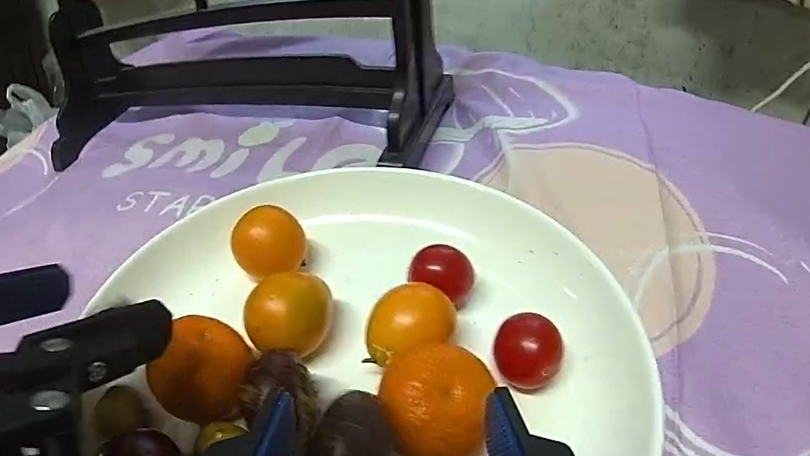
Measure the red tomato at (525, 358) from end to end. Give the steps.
Physical size: about 3.0 cm
Edge pixels: (518, 388), (537, 314)
Size in the image = sqrt((537 - 518)^2 + (388 - 314)^2) = 76 px
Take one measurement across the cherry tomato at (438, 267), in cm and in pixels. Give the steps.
Physical size: about 2.9 cm
Edge pixels: (415, 255), (472, 286)
Size in the image = sqrt((472 - 415)^2 + (286 - 255)^2) = 65 px
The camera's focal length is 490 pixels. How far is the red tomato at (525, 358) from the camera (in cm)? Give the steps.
Depth = focal length * physical size / size in the image = 490 * 3.0 / 76 = 19.3 cm
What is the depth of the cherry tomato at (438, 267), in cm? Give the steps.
Depth = focal length * physical size / size in the image = 490 * 2.9 / 65 = 21.9 cm
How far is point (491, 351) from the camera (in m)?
0.211
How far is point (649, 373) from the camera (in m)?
0.164
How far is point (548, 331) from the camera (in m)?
0.183
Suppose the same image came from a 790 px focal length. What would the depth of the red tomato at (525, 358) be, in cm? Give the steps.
Depth = focal length * physical size / size in the image = 790 * 3.0 / 76 = 31.2 cm
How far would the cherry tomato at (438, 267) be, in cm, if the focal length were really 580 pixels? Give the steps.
Depth = focal length * physical size / size in the image = 580 * 2.9 / 65 = 25.9 cm
